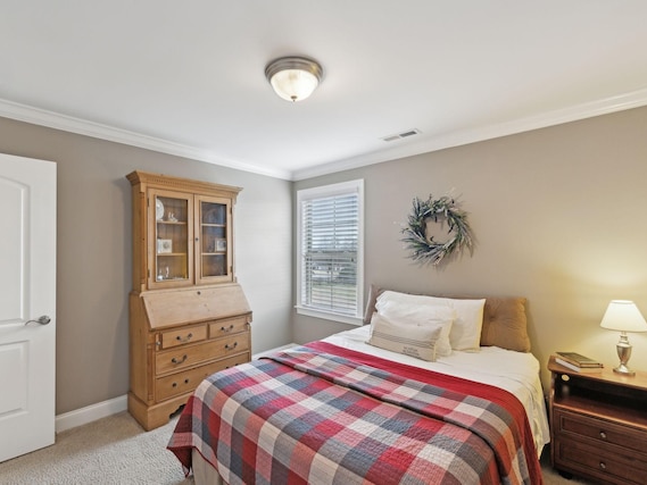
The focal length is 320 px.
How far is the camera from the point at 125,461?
215 cm

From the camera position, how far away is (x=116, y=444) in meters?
2.33

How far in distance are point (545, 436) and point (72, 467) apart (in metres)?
3.10

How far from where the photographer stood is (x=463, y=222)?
298cm

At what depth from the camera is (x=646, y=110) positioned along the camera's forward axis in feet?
7.44

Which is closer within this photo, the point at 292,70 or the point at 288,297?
the point at 292,70

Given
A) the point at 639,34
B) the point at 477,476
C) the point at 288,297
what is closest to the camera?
the point at 477,476

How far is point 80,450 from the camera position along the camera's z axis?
225cm

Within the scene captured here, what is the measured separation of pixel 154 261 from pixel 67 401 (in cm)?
130

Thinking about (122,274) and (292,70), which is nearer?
(292,70)

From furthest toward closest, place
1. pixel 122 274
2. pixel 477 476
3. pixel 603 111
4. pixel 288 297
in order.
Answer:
pixel 288 297 > pixel 122 274 > pixel 603 111 > pixel 477 476

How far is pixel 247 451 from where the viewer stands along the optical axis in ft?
4.95

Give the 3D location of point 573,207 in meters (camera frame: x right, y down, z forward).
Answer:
(1.88, -0.27, 2.51)

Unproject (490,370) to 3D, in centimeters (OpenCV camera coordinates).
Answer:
(107, 83, 211)

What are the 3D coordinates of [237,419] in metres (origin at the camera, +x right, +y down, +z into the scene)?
(-0.44, 0.90, 1.60)

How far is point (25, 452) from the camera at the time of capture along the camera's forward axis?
217cm

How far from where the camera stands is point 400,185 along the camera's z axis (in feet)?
11.2

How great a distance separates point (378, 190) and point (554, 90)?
67.4 inches

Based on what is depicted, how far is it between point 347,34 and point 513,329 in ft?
7.80

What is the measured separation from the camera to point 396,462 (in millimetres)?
1199

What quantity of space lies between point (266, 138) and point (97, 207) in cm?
161

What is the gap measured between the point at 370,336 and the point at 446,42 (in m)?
2.07
